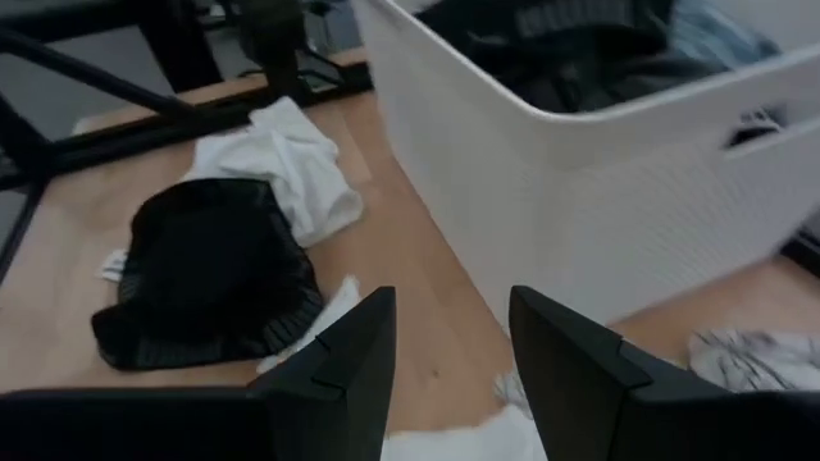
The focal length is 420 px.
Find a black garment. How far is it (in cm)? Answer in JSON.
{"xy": [221, 299], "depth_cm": 36.0}
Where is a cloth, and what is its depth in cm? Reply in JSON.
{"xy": [750, 360], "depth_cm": 24.8}
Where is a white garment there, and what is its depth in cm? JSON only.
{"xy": [502, 441], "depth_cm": 26.2}
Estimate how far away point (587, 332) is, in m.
0.078
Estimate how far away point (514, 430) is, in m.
0.262
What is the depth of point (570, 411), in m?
0.074
